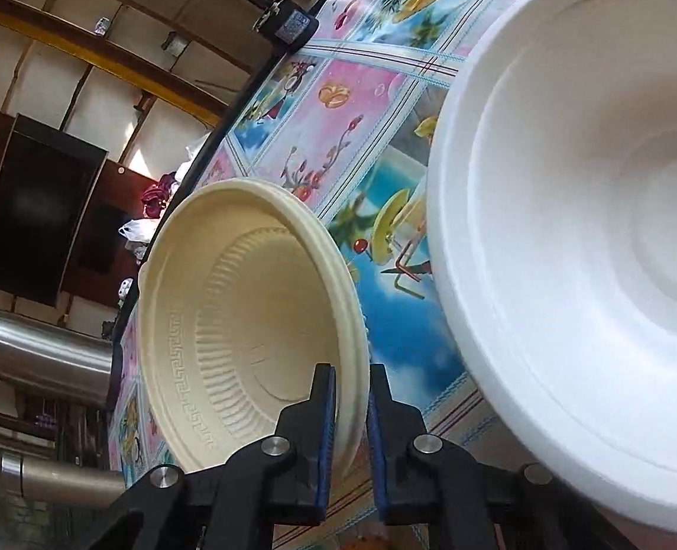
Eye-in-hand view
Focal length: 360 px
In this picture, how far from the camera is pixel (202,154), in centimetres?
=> 47.9 centimetres.
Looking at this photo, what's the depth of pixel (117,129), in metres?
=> 1.788 metres.
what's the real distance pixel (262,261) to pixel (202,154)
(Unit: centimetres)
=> 38.8 centimetres.
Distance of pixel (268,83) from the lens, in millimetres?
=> 399 millimetres.
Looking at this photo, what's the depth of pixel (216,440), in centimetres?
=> 16.4 centimetres.
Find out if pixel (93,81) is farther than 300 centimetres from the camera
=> Nope.
